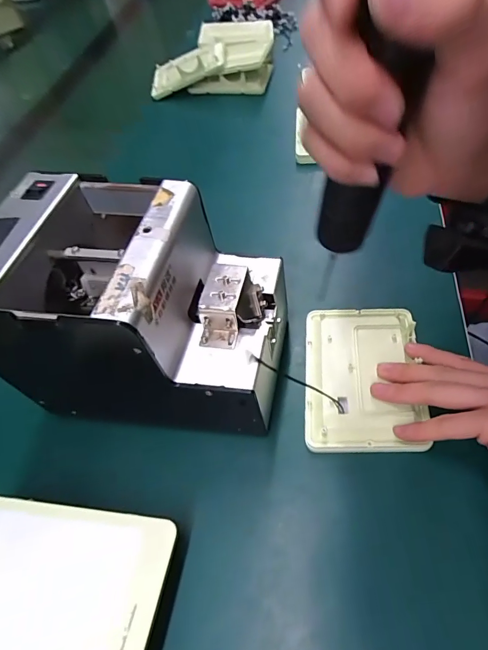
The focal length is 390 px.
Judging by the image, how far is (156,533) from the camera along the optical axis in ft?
0.83

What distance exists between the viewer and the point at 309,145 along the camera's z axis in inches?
7.74

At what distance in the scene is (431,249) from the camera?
0.26 metres

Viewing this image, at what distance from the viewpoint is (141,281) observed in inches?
9.10

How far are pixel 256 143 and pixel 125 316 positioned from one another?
18.40 inches

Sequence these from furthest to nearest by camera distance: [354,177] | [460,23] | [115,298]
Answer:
1. [115,298]
2. [354,177]
3. [460,23]

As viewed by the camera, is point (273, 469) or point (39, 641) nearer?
point (39, 641)

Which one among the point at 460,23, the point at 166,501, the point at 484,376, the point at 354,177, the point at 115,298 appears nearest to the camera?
the point at 460,23

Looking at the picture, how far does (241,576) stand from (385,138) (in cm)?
27.6

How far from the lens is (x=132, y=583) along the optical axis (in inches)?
9.43

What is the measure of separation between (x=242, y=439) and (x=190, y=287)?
12.7 cm

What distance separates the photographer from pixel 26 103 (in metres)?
0.80

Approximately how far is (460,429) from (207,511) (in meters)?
0.19

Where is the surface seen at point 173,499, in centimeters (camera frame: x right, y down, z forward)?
(-4.7, 13.0, 29.2)

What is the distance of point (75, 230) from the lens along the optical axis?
31.2cm

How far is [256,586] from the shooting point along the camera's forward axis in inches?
9.86

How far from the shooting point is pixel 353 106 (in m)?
0.16

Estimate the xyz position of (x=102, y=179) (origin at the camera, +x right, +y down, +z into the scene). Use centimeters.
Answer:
(-9.3, -10.1, 30.2)

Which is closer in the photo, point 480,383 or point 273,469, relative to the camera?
point 480,383

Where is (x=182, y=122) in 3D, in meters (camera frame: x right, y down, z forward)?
(-0.086, -0.322, 0.669)

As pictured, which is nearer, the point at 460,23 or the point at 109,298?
the point at 460,23

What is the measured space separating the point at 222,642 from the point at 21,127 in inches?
29.72

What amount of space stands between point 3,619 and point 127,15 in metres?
1.26
